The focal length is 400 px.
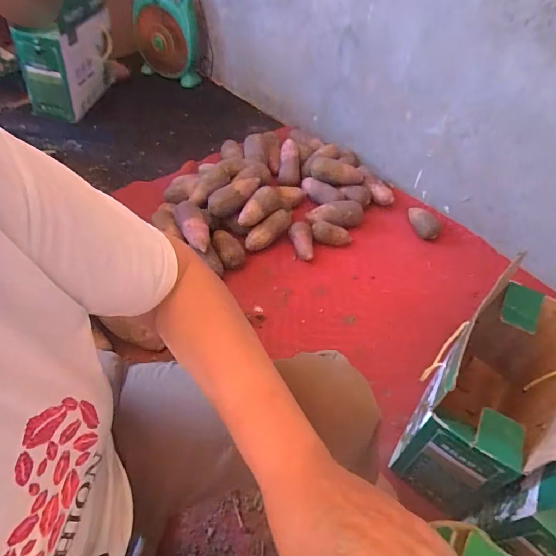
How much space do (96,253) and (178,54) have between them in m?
1.424

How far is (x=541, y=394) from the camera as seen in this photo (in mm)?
679

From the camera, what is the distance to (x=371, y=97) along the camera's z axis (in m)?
1.218

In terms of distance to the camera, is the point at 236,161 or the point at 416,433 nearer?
the point at 416,433

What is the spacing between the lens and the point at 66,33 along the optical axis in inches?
39.87

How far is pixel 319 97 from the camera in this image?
1318 mm

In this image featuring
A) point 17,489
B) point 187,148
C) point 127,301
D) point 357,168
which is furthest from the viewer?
point 187,148

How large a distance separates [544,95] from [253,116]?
0.968 metres

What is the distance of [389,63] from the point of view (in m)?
1.095

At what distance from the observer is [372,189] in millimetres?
1229

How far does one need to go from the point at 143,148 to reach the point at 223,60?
431 mm

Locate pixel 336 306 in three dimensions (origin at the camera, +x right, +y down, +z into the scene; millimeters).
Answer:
(149, 73, 1020)

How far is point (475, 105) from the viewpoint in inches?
39.07

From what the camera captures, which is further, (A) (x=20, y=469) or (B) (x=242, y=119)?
(B) (x=242, y=119)

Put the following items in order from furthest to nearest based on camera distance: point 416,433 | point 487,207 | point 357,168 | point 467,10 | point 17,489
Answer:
point 357,168 > point 487,207 > point 467,10 > point 416,433 > point 17,489

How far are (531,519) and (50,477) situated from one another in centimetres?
57.4

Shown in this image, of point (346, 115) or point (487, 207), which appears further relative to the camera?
point (346, 115)

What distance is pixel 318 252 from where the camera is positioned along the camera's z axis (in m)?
1.115

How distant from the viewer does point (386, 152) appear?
4.022ft

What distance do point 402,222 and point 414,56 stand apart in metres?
0.442

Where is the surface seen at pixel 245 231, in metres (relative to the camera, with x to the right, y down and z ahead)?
(-0.089, -0.126, 1.085)

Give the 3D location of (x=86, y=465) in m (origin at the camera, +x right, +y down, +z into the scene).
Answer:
(-0.145, 0.142, 0.302)

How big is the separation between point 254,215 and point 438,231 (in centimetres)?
55.1
